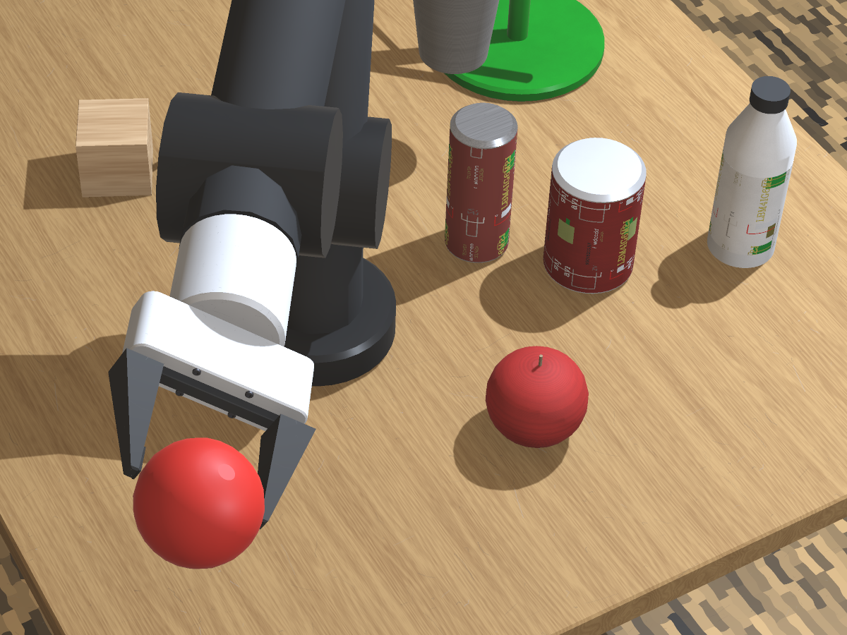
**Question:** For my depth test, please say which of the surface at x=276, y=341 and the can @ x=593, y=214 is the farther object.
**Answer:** the can @ x=593, y=214

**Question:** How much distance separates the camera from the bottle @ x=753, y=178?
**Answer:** 162 cm

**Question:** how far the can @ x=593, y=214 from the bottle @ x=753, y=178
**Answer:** 13 cm

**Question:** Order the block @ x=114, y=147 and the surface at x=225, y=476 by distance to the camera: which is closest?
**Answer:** the surface at x=225, y=476

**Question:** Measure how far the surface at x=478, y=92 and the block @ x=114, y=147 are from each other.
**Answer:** 34 cm

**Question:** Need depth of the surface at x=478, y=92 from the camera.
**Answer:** 183 cm

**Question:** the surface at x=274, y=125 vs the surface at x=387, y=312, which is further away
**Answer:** the surface at x=387, y=312

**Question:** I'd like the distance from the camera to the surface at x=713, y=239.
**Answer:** 169 cm

